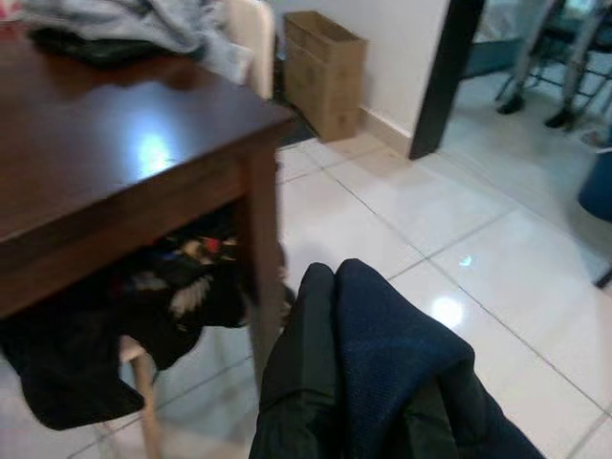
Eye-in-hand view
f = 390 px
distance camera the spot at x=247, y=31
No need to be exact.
around 0.54 metres
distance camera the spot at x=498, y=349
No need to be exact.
around 0.97 metres
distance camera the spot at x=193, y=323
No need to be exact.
around 0.49 metres
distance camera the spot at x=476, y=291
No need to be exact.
around 1.09 metres
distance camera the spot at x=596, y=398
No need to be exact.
around 0.89 metres
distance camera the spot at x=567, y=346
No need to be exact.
around 0.98 metres
